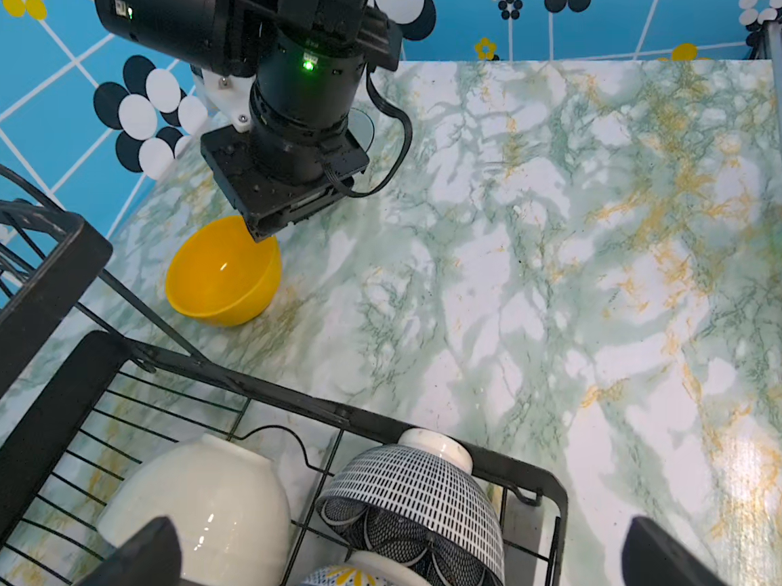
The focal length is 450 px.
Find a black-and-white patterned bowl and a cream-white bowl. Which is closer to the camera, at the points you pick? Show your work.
Black-and-white patterned bowl: at (407, 506), depth ≈ 22.1 cm
Cream-white bowl: at (209, 484), depth ≈ 25.9 cm
Depths: 22.1 < 25.9
Closer: black-and-white patterned bowl
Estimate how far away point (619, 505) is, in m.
0.303
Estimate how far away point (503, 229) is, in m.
0.449
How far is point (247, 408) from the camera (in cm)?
40.1
